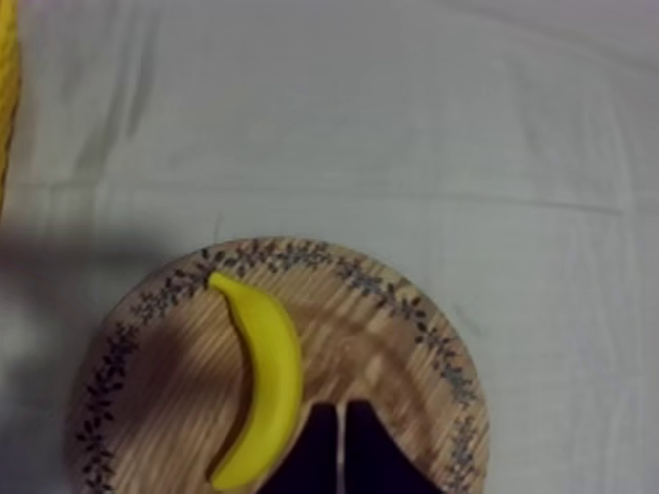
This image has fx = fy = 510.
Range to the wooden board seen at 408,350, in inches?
16.6
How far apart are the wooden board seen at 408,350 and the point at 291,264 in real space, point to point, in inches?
4.8
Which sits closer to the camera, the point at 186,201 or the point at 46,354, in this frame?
point at 46,354
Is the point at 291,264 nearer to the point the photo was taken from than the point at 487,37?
Yes.
